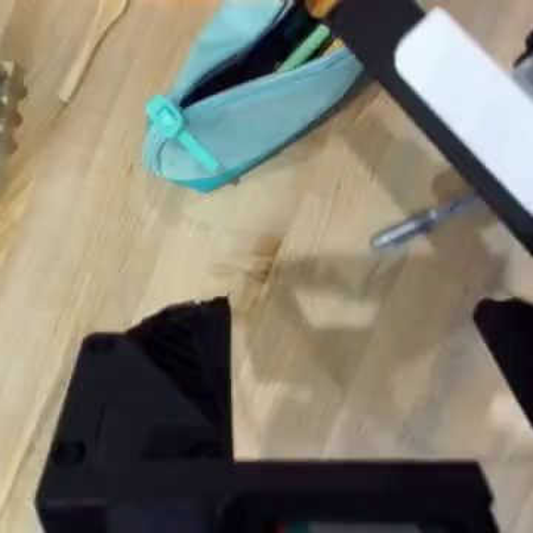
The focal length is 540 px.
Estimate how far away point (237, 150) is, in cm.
39.2
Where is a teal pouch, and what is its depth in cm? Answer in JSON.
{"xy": [239, 108], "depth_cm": 35.4}
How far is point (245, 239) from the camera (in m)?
0.433
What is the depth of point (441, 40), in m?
0.183
